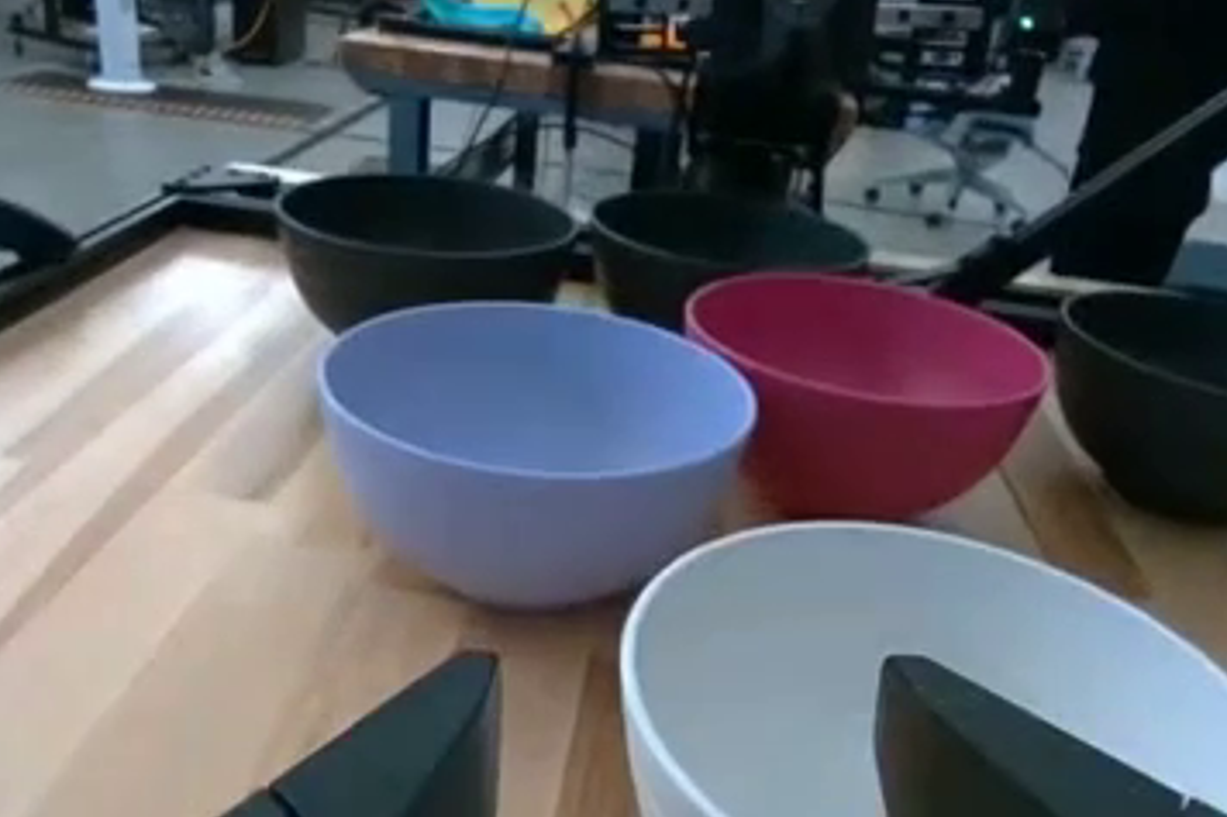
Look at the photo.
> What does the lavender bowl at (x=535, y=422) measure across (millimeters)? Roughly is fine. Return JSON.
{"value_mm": 125}
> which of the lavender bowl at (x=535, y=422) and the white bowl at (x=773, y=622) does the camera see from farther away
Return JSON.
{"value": "lavender bowl"}
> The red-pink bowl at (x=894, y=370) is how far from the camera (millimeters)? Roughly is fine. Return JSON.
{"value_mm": 530}
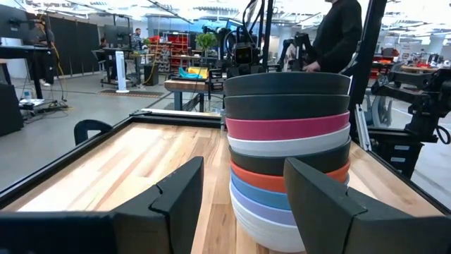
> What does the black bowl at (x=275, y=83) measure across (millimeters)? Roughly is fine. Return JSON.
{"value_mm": 19}
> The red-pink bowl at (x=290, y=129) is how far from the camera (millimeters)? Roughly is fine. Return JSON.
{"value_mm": 216}
